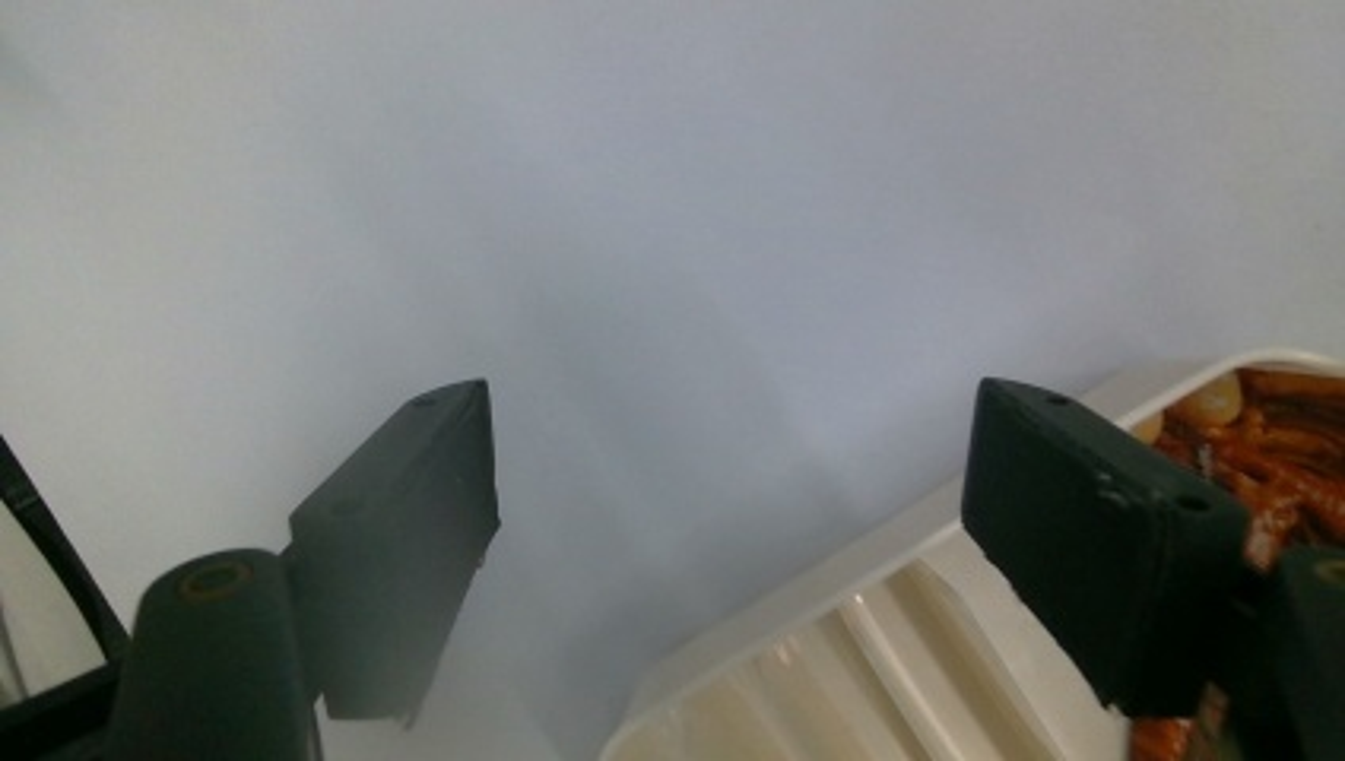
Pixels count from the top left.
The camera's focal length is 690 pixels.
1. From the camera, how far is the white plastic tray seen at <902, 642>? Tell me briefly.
The white plastic tray seen at <902, 642> sits about 225 millimetres away.
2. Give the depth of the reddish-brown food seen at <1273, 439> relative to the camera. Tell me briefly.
Around 182 millimetres.
